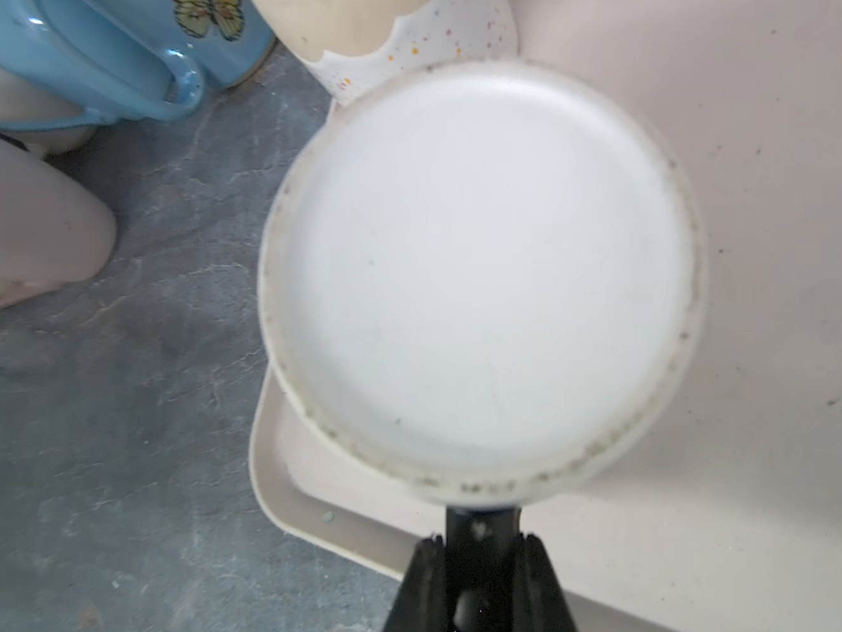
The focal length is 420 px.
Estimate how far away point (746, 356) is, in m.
0.146
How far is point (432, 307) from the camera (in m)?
0.074
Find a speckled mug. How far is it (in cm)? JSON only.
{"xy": [413, 7], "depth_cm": 14.2}
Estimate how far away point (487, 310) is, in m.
0.073
